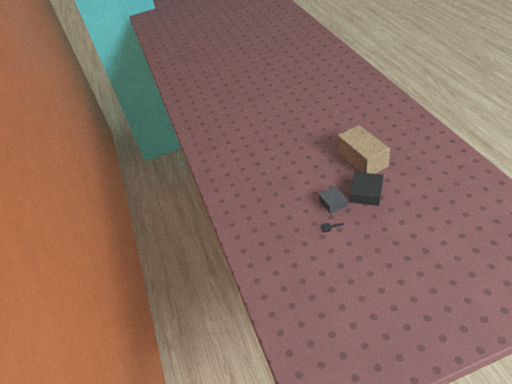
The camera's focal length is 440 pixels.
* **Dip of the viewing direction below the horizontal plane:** 44°
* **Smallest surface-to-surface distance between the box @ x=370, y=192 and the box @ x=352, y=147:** 0.4 inches
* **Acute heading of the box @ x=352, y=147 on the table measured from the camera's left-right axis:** 62°
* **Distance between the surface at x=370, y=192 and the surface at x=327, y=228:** 4.2 inches
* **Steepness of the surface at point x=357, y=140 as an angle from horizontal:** 0°
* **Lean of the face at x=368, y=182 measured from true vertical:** 90°
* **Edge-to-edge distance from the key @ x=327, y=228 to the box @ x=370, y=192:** 2.1 inches
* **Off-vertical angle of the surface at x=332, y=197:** 90°
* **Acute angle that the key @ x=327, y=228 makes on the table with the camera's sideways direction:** 8°
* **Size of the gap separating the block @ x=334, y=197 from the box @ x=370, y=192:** 0.4 inches
